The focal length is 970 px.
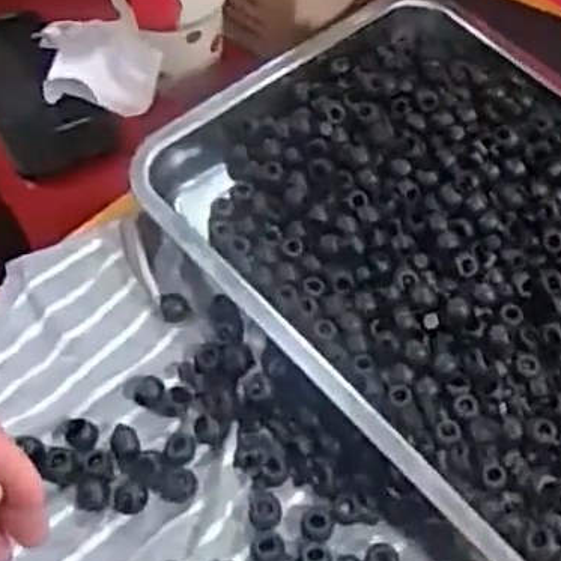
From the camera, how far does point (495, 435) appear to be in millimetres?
495

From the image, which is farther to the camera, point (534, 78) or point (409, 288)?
point (534, 78)

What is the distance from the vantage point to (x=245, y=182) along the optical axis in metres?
0.564

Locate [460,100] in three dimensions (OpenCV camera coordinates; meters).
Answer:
(0.107, -0.107, 0.565)

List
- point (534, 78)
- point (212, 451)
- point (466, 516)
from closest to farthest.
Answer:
point (466, 516) < point (212, 451) < point (534, 78)

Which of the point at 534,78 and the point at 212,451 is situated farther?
the point at 534,78

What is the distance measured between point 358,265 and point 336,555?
14.8 centimetres

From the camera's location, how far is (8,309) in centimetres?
53.4

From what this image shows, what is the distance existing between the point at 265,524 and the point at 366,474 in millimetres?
52

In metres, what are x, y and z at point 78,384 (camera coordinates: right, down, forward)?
(-0.101, 0.051, 0.512)

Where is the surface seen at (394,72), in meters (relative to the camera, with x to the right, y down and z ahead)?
(0.070, -0.127, 0.583)

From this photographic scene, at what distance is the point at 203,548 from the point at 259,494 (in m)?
0.036

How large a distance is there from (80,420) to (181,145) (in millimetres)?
164

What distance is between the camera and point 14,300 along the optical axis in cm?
53.7

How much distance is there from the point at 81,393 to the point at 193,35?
0.937ft

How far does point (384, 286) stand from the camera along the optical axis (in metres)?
0.526

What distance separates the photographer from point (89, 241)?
559 mm

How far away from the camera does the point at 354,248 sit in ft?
1.748

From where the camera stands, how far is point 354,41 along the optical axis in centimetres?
61.3

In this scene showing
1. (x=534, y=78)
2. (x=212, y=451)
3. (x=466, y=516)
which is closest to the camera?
(x=466, y=516)

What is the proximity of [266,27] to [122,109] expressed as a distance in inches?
5.16

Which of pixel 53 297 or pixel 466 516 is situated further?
pixel 53 297

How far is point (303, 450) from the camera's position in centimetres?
48.6
